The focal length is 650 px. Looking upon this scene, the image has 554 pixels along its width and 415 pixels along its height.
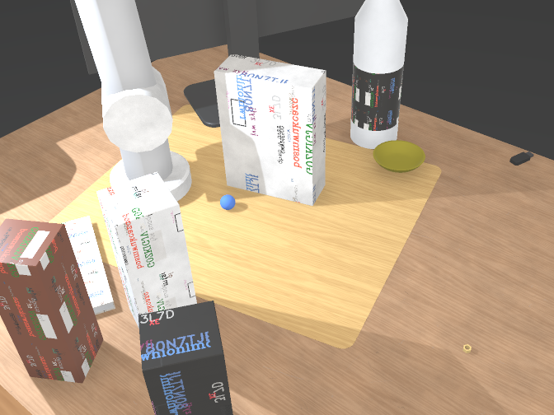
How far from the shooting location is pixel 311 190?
1049 mm

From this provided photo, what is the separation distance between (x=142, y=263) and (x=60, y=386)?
0.650 ft

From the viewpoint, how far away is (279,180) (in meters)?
1.063

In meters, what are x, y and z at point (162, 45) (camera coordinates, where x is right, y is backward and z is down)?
(-0.210, -1.204, -0.298)

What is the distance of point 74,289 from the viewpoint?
0.780m

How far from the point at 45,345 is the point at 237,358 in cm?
23.3

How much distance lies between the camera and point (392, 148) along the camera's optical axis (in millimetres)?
1168

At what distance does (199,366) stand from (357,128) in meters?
0.674

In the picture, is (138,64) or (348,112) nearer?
(138,64)

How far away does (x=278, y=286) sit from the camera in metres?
0.936

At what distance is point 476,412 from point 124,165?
664 mm

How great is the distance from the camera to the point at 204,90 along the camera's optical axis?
135.2 centimetres

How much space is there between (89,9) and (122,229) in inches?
13.19

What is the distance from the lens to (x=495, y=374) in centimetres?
80.5

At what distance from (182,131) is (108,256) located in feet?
1.141

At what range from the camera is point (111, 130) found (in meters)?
0.978

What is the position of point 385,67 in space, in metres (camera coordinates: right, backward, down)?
(0.182, -1.079, -0.235)

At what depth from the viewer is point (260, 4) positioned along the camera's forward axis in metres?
1.233

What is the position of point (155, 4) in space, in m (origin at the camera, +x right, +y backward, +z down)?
(-0.214, -1.153, -0.358)
